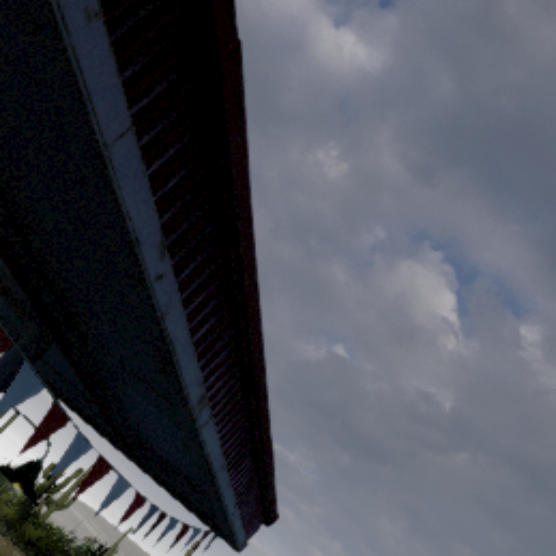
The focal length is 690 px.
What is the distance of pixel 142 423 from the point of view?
905 cm

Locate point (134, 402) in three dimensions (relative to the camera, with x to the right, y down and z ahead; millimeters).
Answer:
(-1815, 1592, 8355)

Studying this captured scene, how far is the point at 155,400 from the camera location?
291 inches

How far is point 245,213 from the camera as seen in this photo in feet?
13.7

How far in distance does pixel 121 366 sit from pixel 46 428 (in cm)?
300

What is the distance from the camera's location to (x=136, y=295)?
410cm

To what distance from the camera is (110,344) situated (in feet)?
22.8

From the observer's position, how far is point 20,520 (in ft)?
138

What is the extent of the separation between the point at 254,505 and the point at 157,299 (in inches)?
218

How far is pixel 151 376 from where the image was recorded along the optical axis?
673 centimetres

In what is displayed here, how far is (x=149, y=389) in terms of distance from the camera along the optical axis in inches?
284

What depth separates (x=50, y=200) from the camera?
16.4 feet

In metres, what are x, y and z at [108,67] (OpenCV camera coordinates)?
(-0.67, -0.78, 2.85)

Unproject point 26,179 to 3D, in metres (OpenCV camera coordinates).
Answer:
(-1.80, -0.65, 5.04)
